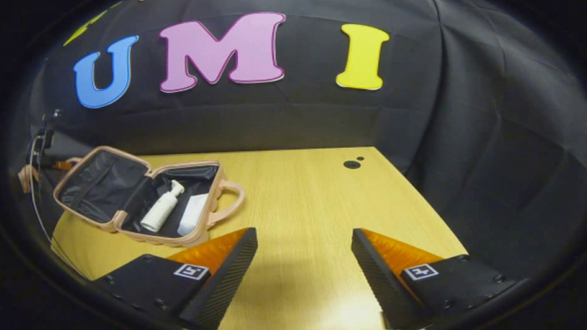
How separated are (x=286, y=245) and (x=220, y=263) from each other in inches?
10.45

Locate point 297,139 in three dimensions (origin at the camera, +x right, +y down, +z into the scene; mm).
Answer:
(13, -101, 664)

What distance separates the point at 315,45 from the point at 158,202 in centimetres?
63.5

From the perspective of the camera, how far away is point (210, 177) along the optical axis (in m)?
0.483

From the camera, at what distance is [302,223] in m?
0.385

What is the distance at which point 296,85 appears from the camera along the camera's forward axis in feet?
1.698

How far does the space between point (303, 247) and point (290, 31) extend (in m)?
0.604

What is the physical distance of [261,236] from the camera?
346 mm

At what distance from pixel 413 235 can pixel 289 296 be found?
0.305 metres

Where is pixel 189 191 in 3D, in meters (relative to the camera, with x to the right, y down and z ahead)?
(-0.284, 0.079, 0.450)

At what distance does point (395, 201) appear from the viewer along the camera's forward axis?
44.3 centimetres

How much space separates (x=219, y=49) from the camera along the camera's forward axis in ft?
1.286

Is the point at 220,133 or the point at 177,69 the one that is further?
the point at 220,133

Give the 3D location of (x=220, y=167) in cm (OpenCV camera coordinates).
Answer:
(-19.0, 0.7, 46.2)

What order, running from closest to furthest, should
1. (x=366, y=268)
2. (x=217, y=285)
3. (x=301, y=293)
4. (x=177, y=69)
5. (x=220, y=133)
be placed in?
(x=217, y=285) < (x=366, y=268) < (x=301, y=293) < (x=177, y=69) < (x=220, y=133)

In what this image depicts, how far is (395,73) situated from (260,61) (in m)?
0.440

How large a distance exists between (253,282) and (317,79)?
23.47 inches

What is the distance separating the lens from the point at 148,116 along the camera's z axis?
490mm

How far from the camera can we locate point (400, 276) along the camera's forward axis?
0.065 metres

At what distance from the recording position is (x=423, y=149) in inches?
26.94

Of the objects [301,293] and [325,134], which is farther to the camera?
[325,134]

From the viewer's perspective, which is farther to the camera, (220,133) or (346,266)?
(220,133)

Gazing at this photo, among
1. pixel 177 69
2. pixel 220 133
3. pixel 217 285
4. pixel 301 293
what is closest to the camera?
pixel 217 285
